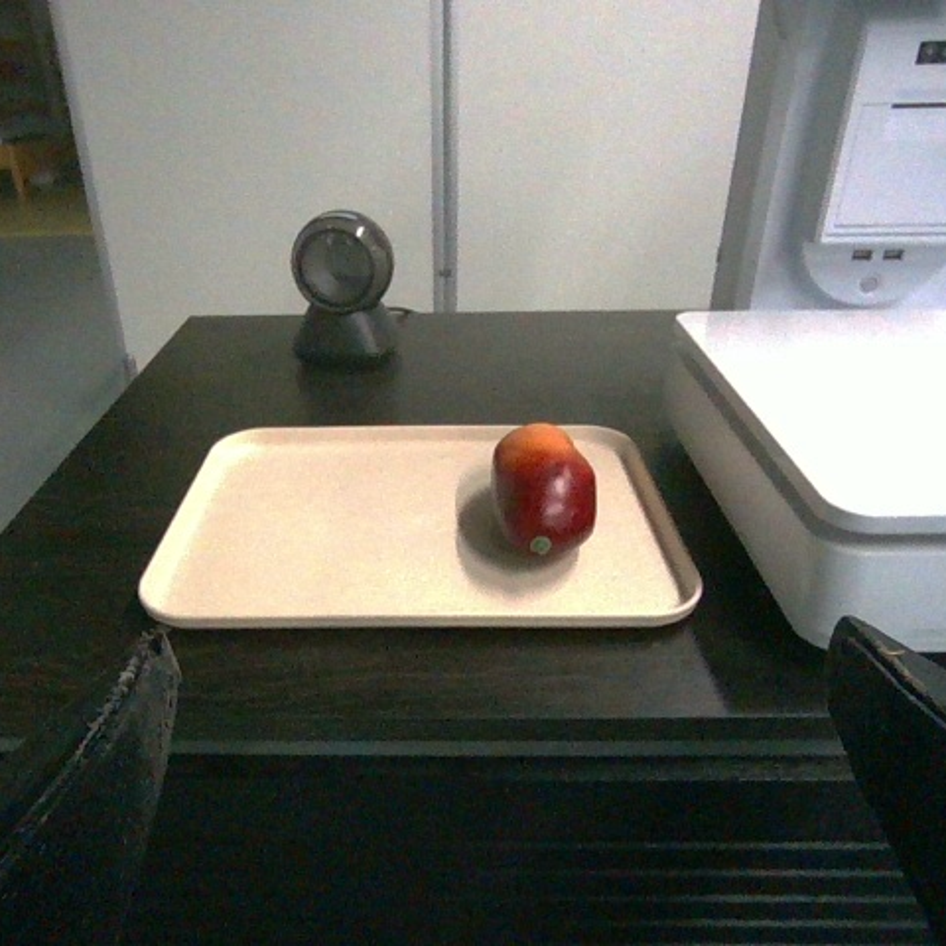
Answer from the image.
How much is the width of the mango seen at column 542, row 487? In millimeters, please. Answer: 57 millimeters.
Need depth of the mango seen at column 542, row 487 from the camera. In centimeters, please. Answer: 43.4 centimeters.
